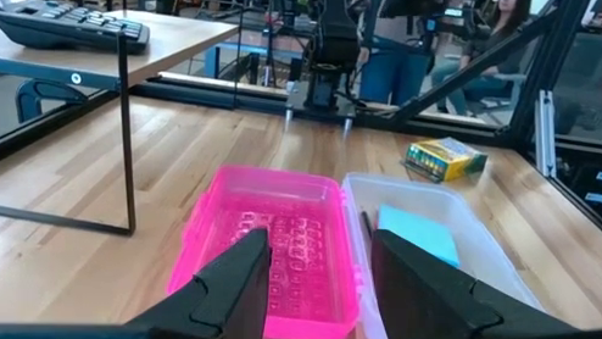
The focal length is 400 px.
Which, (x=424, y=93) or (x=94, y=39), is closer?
(x=94, y=39)

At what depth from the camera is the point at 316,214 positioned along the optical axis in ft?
1.403

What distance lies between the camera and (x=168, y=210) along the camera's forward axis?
1.316 ft

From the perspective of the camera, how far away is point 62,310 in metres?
0.270

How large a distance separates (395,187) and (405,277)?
36.4 cm

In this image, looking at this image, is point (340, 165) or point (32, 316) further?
point (340, 165)

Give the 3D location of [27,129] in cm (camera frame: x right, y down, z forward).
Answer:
(-35.3, -5.1, 49.8)

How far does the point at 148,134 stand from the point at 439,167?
1.367 ft

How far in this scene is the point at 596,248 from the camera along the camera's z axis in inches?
17.44

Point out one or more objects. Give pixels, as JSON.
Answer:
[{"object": "lid", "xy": [269, 250]}]

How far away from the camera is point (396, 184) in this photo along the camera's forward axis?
17.26 inches

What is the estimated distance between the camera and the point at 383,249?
0.095 m

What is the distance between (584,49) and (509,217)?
2.447 metres

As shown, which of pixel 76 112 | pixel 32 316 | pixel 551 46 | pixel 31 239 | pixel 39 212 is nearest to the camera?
pixel 32 316

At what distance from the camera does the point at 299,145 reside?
602mm

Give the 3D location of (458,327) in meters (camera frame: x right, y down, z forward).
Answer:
(0.025, 0.025, 0.063)

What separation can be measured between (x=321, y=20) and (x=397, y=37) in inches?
4.97

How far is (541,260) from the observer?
0.408 meters
